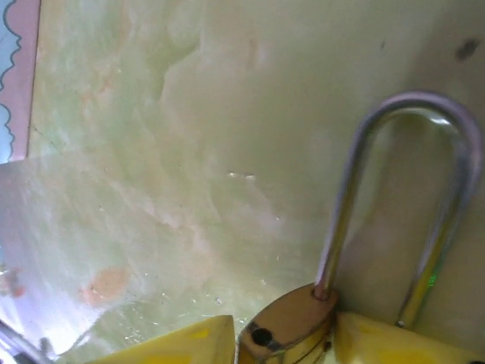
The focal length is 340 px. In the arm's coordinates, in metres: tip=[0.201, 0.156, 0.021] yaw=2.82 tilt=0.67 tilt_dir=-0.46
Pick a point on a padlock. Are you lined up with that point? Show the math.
Padlock: at (284, 347)
Going straight down, the gripper lands at: (285, 329)
Error right in the picture ≈ 0.008 m
Error up in the picture ≈ 0.007 m (measured parallel to the ground, though from here the point appears below the landing spot)
Picture right, in the arm's axes = (cos(yaw), sin(yaw)) = (cos(2.82), sin(2.82)) = (-0.949, 0.316)
Picture up, in the arm's axes = (-sin(yaw), cos(yaw)) = (-0.316, -0.949)
Move = error right * picture right + error up * picture up = 0.008 * (-0.949, 0.316) + 0.007 * (-0.316, -0.949) = (-0.010, -0.004) m
Goal = tip + move = (0.201, 0.156) + (-0.010, -0.004) = (0.191, 0.152) m
Length of the move = sqrt((-0.010)^2 + (-0.004)^2) = 0.011 m
Lined up (within 0.02 m)? 0.011 < 0.02, so yes
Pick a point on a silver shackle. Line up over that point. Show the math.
Silver shackle: at (415, 156)
Going straight down, the gripper lands at: (285, 329)
Error right in the picture ≈ 0.027 m
Error up in the picture ≈ 0.050 m
Picture right, in the arm's axes = (cos(yaw), sin(yaw)) = (cos(2.82), sin(2.82)) = (-0.949, 0.316)
Picture up, in the arm's axes = (-sin(yaw), cos(yaw)) = (-0.316, -0.949)
Move = error right * picture right + error up * picture up = 0.027 * (-0.949, 0.316) + 0.050 * (-0.316, -0.949) = (-0.041, -0.039) m
Goal = tip + move = (0.201, 0.156) + (-0.041, -0.039) = (0.160, 0.117) m
Length of the move = sqrt((-0.041)^2 + (-0.039)^2) = 0.057 m
Lined up before the move (within 0.02 m)? 0.057 >= 0.02, so no
